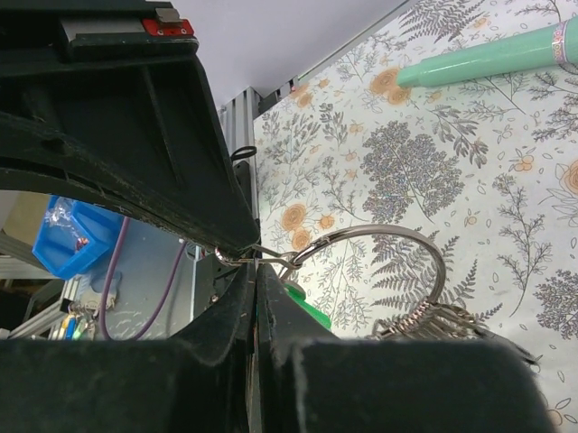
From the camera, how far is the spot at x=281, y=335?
approx. 7.8 cm
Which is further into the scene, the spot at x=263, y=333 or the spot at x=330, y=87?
the spot at x=330, y=87
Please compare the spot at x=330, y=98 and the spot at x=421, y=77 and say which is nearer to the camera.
the spot at x=421, y=77
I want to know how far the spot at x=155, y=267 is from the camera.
approx. 65.9 cm
